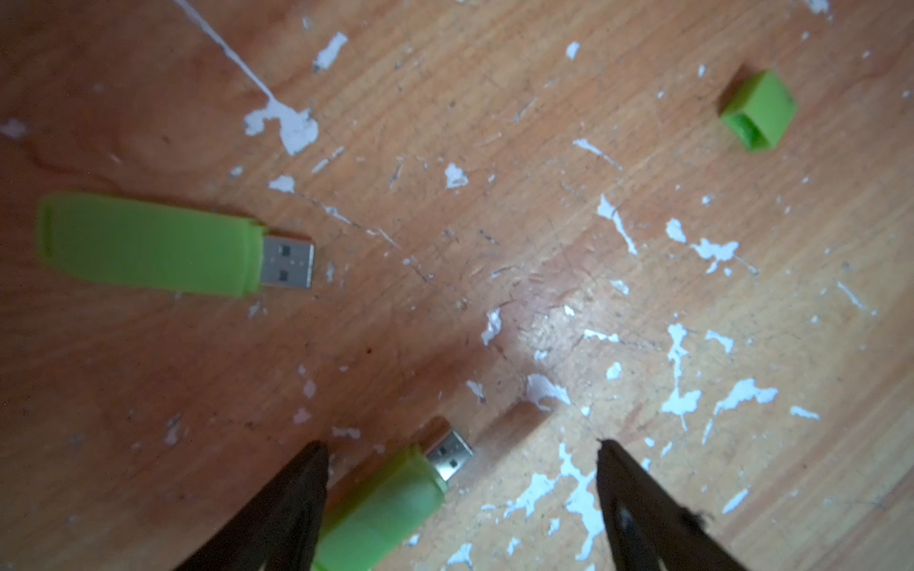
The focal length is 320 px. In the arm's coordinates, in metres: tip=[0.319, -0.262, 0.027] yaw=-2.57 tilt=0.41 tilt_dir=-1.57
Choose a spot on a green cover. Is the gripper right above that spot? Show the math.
Green cover: pixel (382, 512)
Spot straight below the gripper: (458, 443)
Offset right in the picture ≈ -0.024 m
Offset up in the picture ≈ -0.015 m
Picture right, in the arm's axes = (cos(yaw), sin(yaw)) = (cos(-2.57), sin(-2.57)) = (-0.841, -0.541)
Picture up, in the arm's axes = (-sin(yaw), cos(yaw)) = (0.541, -0.841)
Move = offset right × picture right + offset up × picture up = -0.024 × (-0.841, -0.541) + (-0.015) × (0.541, -0.841) = (0.012, 0.026) m
Target = tip + move = (0.319, -0.262) + (0.012, 0.026) = (0.331, -0.236) m
Length of the move = √(0.012² + 0.026²) = 0.029 m
Lined up (within 0.02 m)? 0.029 ≥ 0.02, so no
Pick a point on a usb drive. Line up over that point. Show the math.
Usb drive: pixel (106, 239)
Spot straight below the gripper: (458, 443)
Offset right in the picture ≈ -0.079 m
Offset up in the picture ≈ 0.060 m
Picture right, in the arm's axes = (cos(yaw), sin(yaw)) = (cos(-2.57), sin(-2.57)) = (-0.841, -0.541)
Picture up, in the arm's axes = (-sin(yaw), cos(yaw)) = (0.541, -0.841)
Move = offset right × picture right + offset up × picture up = -0.079 × (-0.841, -0.541) + 0.060 × (0.541, -0.841) = (0.099, -0.008) m
Target = tip + move = (0.319, -0.262) + (0.099, -0.008) = (0.418, -0.270) m
Length of the move = √(0.099² + (-0.008)²) = 0.099 m
Lined up before moving (within 0.02 m)? 0.099 ≥ 0.02, so no
